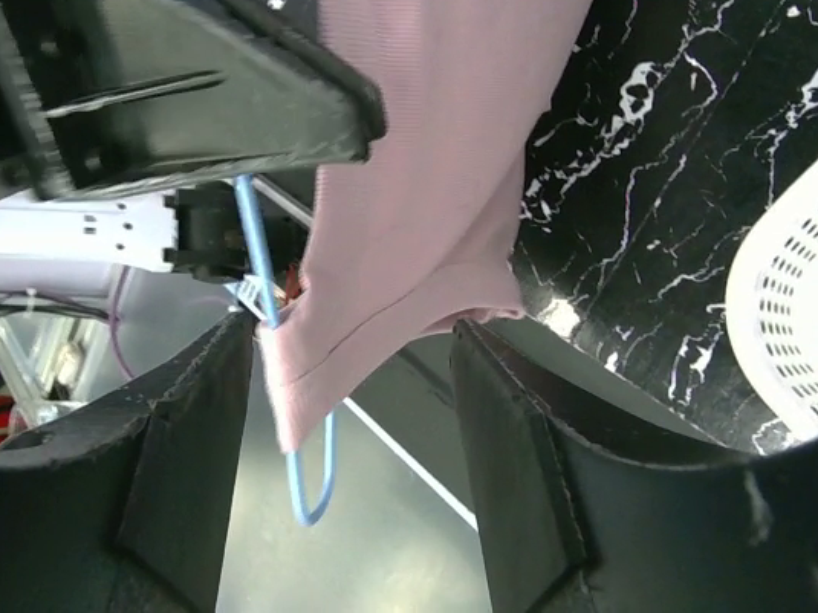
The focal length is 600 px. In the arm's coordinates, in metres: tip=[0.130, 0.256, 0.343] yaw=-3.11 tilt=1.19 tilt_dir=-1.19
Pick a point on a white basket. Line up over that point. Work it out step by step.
White basket: pixel (780, 303)
Spot straight below the gripper: (677, 350)
Gap right in the image ~ 0.066 m
Gap up in the image ~ 0.021 m
Image right, in the arm's axes = (cos(yaw), sin(yaw)) = (cos(-3.11), sin(-3.11)) = (-1.000, -0.032)
Image up, in the arm's axes = (-sin(yaw), cos(yaw)) = (0.032, -1.000)
Move = gap right * image right + gap up * image up = 0.066 * (-1.000, -0.032) + 0.021 * (0.032, -1.000) = (-0.065, -0.023) m
New position = tip + move = (0.130, 0.256) + (-0.065, -0.023) = (0.065, 0.233) m
Distance to move = sqrt((-0.065)**2 + (-0.023)**2) = 0.069 m
Already lined up (within 0.02 m)? 0.069 >= 0.02, so no
